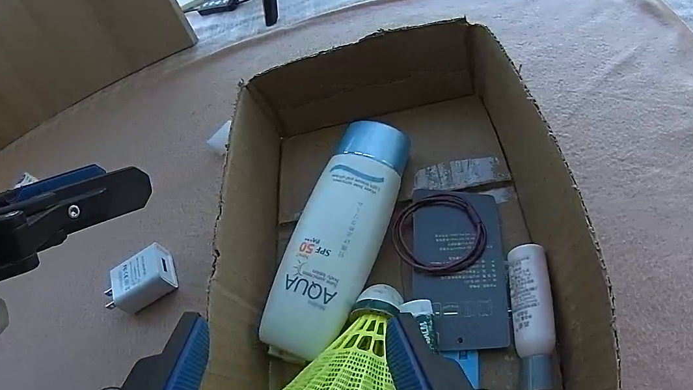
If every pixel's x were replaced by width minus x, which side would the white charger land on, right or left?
Right.
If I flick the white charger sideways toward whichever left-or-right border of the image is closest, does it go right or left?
Left.
